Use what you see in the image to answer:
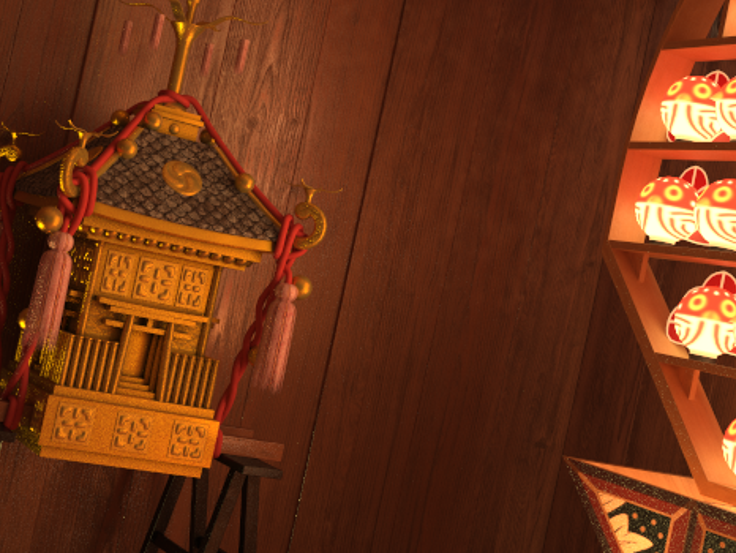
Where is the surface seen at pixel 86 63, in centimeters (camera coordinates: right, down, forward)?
(-66, -50, 326)

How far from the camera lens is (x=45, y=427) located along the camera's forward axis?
279 cm

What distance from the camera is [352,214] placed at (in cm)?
365

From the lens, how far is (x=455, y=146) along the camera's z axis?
149 inches

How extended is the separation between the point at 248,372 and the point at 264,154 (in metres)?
0.55

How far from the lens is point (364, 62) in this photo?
3625 mm

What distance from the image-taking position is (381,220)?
12.1ft

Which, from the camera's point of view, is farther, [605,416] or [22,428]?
[605,416]

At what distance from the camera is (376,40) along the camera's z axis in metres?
3.64

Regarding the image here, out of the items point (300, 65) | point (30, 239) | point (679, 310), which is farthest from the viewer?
point (300, 65)

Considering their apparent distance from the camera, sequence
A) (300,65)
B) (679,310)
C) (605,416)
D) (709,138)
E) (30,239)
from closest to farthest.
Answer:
(679,310) < (709,138) < (30,239) < (300,65) < (605,416)

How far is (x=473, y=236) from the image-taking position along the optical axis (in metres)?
3.84

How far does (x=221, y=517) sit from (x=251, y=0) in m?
1.28

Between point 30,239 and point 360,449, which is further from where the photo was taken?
point 360,449

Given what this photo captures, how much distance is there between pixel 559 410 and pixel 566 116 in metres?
0.84

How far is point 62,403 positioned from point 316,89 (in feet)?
3.83

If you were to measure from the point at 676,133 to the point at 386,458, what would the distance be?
1274 millimetres

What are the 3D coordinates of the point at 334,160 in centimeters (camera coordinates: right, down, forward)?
(-9, -30, 361)

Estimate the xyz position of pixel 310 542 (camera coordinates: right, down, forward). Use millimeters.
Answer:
(-151, 695, 3664)

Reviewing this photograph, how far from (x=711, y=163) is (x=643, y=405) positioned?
67cm

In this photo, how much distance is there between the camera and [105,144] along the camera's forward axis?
9.79 feet

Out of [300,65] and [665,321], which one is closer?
[665,321]

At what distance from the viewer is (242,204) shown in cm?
296
